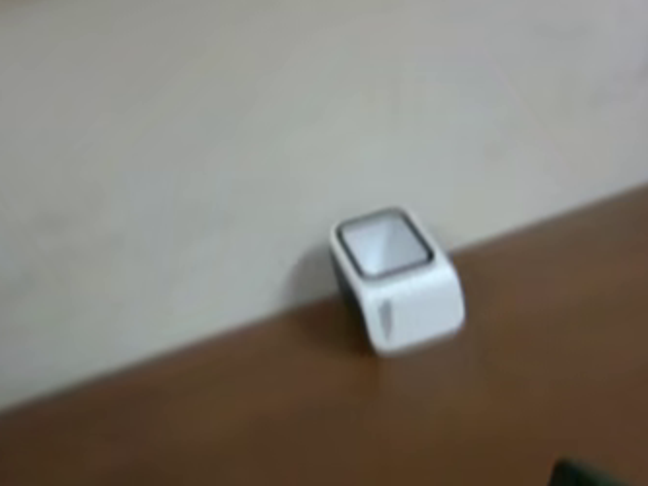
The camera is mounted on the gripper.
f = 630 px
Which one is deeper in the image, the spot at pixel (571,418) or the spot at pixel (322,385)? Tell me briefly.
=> the spot at pixel (322,385)
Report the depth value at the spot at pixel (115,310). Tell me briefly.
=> The spot at pixel (115,310) sits about 62 cm away.
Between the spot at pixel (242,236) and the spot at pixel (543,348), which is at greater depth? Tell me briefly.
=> The spot at pixel (242,236) is further away.
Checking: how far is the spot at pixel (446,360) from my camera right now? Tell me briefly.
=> Its depth is about 57 cm.
